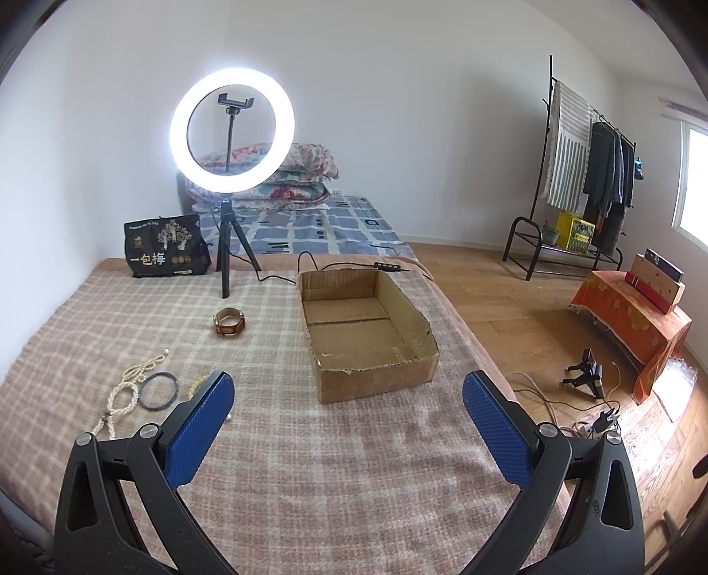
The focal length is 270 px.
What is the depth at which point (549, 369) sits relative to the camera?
842 mm

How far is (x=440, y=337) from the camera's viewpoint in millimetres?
463

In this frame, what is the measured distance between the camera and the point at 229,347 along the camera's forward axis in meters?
0.40

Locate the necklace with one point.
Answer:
[126, 392]

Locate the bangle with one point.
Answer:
(159, 392)

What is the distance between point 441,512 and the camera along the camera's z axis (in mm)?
203

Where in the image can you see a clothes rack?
(584, 168)

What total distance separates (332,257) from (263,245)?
0.25 metres

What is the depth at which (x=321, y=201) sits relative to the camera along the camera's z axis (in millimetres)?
1267

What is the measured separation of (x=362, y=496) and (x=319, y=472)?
53 millimetres

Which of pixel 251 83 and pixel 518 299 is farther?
pixel 518 299

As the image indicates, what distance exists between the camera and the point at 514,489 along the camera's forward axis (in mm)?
213

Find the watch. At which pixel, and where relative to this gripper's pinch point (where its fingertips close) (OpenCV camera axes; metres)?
(230, 322), offset (-0.213, 0.014, 0.327)

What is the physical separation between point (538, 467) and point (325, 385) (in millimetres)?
281

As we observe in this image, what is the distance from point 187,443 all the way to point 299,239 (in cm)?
87.0

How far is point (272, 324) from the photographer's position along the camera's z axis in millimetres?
466

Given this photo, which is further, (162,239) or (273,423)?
(162,239)

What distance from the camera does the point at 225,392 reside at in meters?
0.10

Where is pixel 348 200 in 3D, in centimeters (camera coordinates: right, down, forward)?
(-0.3, -55.2, 154.5)

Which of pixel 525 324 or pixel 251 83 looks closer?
pixel 251 83

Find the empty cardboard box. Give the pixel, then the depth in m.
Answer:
[367,327], 0.472 m

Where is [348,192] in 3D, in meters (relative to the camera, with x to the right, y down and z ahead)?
(-0.003, -0.673, 1.714)
